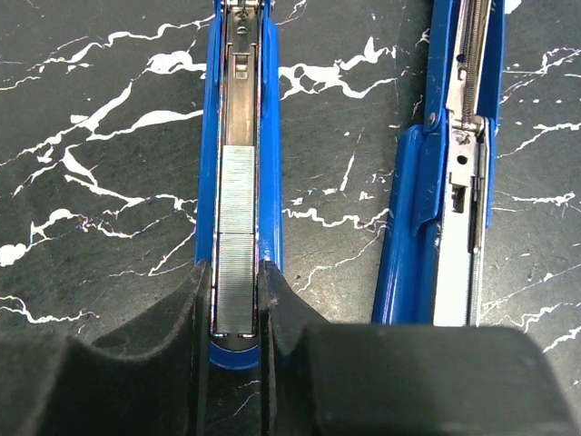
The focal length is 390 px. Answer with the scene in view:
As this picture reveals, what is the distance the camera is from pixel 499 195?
0.592ft

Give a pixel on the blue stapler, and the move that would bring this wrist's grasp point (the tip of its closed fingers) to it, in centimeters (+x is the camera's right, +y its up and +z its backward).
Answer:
(438, 209), offset (7.4, 2.2, 0.0)

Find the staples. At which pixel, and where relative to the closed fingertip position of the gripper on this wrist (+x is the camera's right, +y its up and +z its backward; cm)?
(237, 236), offset (0.3, 1.3, 1.7)

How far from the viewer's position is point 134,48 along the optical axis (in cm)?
18.1

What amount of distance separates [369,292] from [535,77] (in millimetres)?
130

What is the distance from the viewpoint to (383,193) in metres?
0.18

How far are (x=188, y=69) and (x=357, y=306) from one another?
0.13 meters

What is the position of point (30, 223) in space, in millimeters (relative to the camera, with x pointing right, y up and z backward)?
(-111, -2, -159)

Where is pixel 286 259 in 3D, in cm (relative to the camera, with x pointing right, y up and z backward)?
(-0.2, -1.7, -16.6)

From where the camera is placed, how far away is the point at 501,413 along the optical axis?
0.03 m

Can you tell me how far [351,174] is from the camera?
17.6cm

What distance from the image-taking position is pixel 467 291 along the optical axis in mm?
142

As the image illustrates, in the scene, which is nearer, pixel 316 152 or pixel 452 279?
pixel 452 279

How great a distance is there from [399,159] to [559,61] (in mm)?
97

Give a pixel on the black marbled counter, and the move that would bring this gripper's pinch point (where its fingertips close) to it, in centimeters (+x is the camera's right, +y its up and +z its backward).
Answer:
[7, 136], offset (-10.6, 5.6, -1.8)

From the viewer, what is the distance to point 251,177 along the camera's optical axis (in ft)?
0.43

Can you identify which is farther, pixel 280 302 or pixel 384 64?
pixel 384 64

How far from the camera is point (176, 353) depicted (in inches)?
3.16

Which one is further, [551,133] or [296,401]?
[551,133]

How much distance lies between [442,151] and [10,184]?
17.9cm
